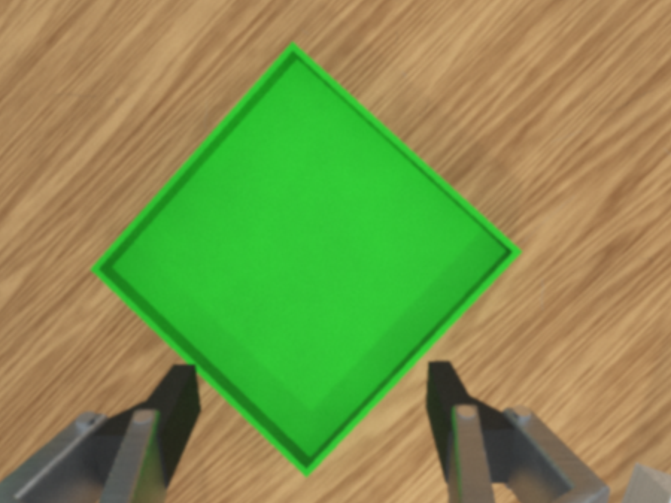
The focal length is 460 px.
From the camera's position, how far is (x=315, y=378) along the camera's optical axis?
0.833 feet

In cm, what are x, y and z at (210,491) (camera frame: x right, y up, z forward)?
(-6.9, -13.4, 26.7)

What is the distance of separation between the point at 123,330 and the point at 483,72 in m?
0.244

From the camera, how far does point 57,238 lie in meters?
0.268

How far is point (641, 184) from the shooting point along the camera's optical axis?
23.4cm

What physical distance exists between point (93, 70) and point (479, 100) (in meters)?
0.215

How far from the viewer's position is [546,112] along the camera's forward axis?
0.237 m

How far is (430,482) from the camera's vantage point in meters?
0.254

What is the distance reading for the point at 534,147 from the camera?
0.238 meters

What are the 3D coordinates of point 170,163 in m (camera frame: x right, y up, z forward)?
(-0.091, 0.049, 0.259)

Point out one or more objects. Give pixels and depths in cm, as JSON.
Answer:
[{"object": "tray", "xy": [303, 260], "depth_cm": 25.1}]

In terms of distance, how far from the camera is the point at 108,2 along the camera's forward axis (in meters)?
0.257

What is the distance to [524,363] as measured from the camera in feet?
0.804
